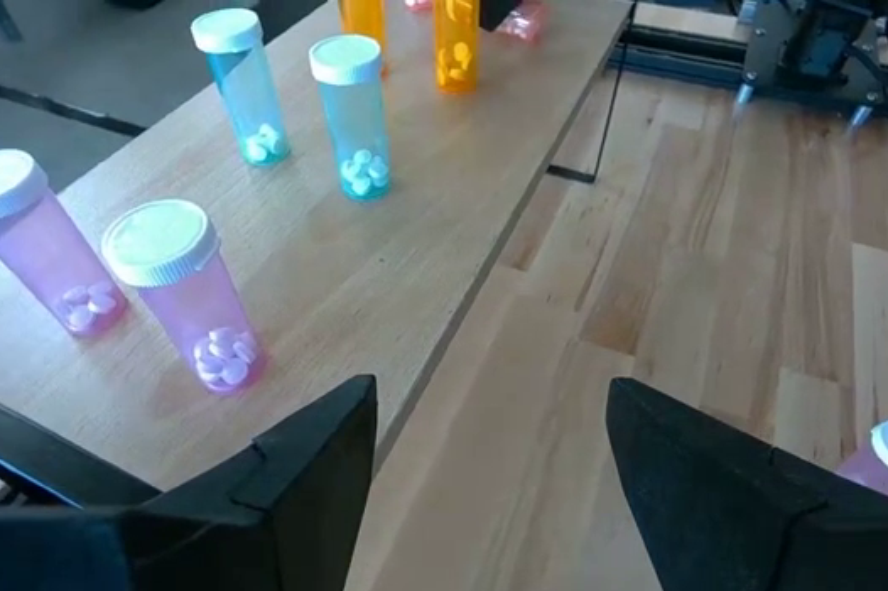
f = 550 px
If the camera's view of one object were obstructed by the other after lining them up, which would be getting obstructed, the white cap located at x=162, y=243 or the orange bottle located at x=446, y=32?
The orange bottle.

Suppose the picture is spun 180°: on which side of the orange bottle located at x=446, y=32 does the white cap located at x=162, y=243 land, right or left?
Right.

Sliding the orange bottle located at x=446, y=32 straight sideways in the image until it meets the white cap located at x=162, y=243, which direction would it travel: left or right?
Left.

